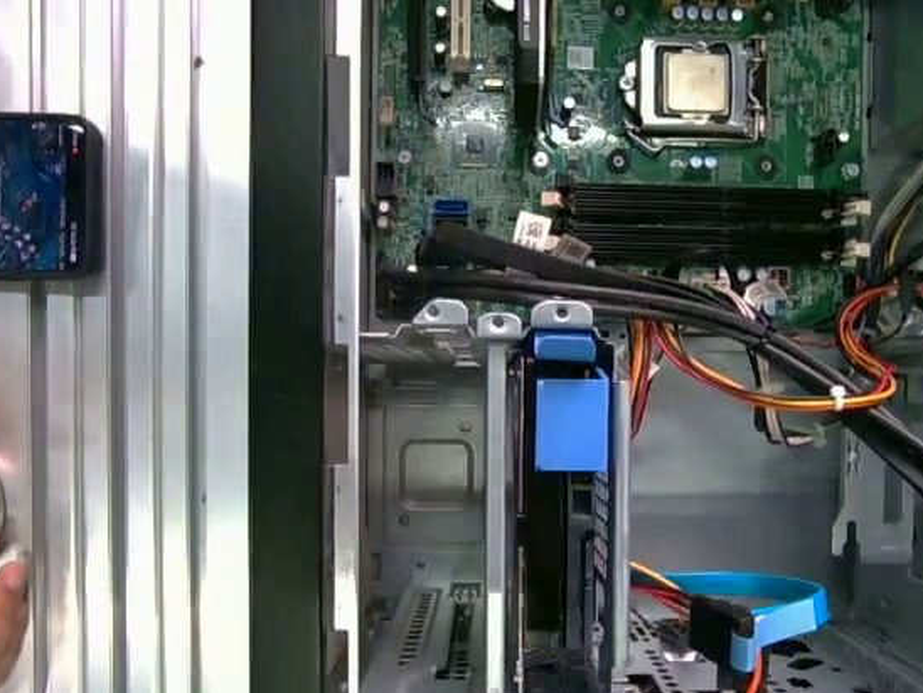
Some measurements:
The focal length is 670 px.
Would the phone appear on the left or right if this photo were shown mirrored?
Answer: right
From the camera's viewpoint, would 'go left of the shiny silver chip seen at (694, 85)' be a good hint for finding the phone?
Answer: yes
